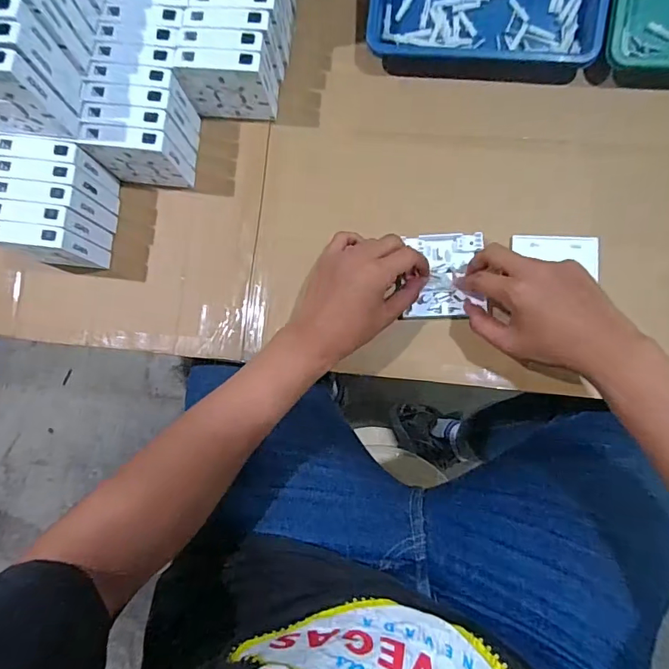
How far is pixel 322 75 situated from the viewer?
0.528m

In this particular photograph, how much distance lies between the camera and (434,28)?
0.507 meters

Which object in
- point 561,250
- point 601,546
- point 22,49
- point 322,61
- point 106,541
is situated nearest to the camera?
point 106,541

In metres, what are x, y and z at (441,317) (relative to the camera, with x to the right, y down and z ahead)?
(0.112, -0.018, 0.484)

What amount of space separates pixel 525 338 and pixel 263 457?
0.878 feet

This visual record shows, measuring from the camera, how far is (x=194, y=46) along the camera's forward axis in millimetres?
456

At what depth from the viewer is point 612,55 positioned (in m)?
0.473

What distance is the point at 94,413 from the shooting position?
4.224 ft

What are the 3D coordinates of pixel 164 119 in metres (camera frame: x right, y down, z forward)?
(-0.166, -0.209, 0.451)

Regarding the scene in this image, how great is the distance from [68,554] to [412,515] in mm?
282

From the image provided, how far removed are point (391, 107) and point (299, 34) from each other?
141 mm

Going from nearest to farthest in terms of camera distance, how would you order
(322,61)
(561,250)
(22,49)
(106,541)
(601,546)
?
(106,541)
(22,49)
(601,546)
(561,250)
(322,61)

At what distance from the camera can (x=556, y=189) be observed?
0.496m

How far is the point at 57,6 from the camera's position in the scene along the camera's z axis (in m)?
0.408

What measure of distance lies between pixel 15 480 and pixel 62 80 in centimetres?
121.6

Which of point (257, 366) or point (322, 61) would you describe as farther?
point (322, 61)

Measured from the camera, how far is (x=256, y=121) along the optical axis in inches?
20.96

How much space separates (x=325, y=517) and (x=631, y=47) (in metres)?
0.569

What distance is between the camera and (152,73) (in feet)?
1.486

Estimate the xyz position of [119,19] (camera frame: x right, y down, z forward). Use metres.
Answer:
(-0.215, -0.315, 0.463)

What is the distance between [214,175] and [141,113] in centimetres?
11.8

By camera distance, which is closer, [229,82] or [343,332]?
[343,332]

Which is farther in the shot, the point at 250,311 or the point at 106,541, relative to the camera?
the point at 250,311
